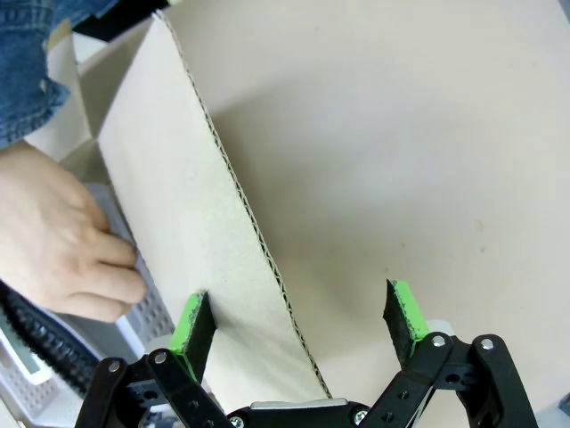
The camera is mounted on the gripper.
- Quick one: depth of the spot at pixel [335, 41]?
[A] 67 inches
[B] 10 inches
[C] 19 inches
[D] 36 inches
- B
- Work out how far the spot at pixel [335, 41] is from the spot at pixel [466, 215].
[A] 12 inches
[B] 8 inches
- B
- Say the depth of the spot at pixel [297, 25].
[A] 10 inches
[B] 19 inches
[C] 5 inches
- A
- What's the camera depth reading for the spot at pixel [515, 328]?
[A] 10 inches
[B] 6 inches
[C] 17 inches
- A
- From where this photo was taken, how far away is the spot at pixel [359, 77]?
[A] 15 inches
[B] 10 inches
- B
